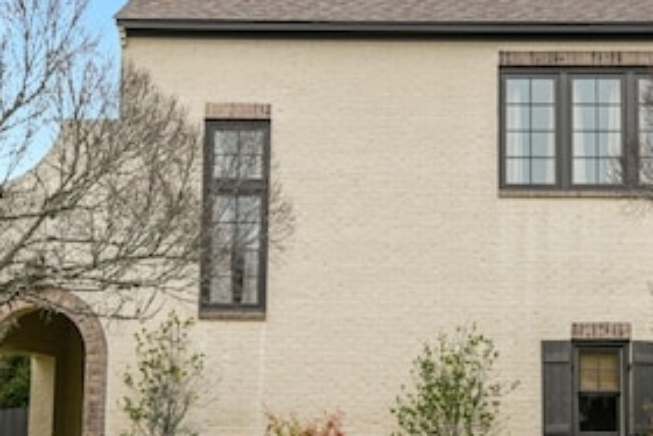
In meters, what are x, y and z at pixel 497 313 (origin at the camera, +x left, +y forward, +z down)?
(-2.14, 12.17, 1.19)

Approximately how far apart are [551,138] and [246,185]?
3.93 m

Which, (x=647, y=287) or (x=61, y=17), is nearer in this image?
(x=61, y=17)

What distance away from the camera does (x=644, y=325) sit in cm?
1196

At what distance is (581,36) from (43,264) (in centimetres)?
802

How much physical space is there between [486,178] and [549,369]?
8.34 ft

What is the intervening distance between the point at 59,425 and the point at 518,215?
8623mm

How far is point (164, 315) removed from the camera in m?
12.6

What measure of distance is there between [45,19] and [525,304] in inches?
270

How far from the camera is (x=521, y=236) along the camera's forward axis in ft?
40.5

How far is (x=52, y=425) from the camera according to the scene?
16309 millimetres

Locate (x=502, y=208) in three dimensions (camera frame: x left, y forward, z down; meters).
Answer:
(-2.23, 12.46, -0.12)

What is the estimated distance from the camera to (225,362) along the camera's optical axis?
12432mm

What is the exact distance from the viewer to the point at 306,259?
12579mm

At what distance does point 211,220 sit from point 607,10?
617 cm

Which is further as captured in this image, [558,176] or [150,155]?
[558,176]

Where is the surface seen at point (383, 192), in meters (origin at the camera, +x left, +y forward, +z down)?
(-0.74, 12.68, -0.32)

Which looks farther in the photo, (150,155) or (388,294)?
(388,294)

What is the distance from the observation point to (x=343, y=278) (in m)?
12.5

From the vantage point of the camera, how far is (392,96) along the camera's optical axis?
42.3 feet

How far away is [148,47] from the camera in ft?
43.6
